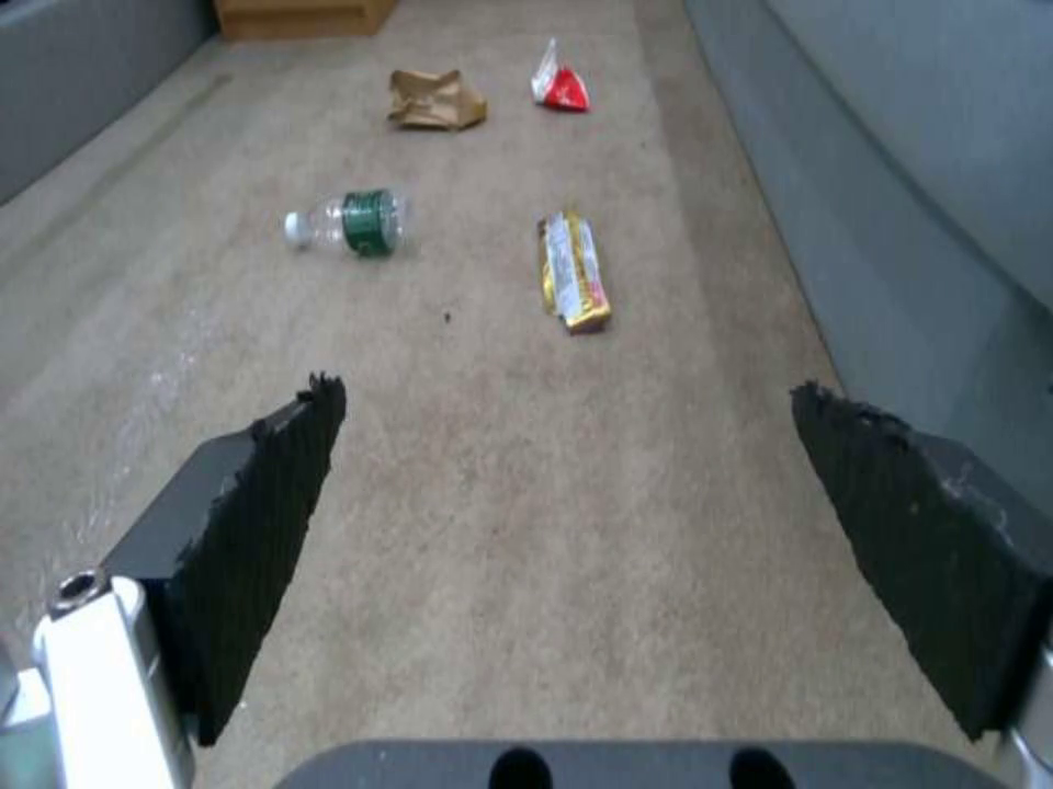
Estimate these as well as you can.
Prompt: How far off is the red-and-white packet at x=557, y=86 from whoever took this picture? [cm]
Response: 101.3 cm

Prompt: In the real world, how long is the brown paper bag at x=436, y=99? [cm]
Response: 17.0 cm

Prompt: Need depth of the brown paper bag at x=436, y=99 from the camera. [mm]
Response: 965 mm

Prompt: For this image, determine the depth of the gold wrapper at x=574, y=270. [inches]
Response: 25.6 in

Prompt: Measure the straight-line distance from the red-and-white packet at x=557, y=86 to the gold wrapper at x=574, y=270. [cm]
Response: 49.0 cm

